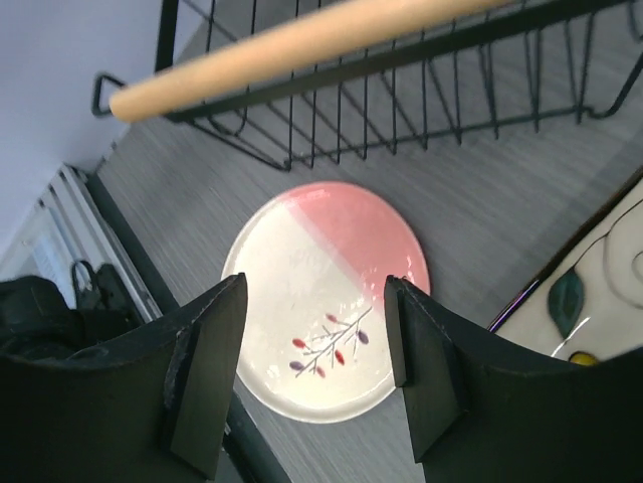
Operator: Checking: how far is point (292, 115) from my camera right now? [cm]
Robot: About 41.0 centimeters.
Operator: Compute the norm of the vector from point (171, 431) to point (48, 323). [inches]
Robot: About 13.7 inches.
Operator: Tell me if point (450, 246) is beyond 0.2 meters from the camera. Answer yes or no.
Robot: Yes.
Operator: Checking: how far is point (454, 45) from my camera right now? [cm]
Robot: About 18.3 centimeters.
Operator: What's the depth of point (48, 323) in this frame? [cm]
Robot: About 35.0 centimeters.
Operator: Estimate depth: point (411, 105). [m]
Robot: About 0.351 meters.
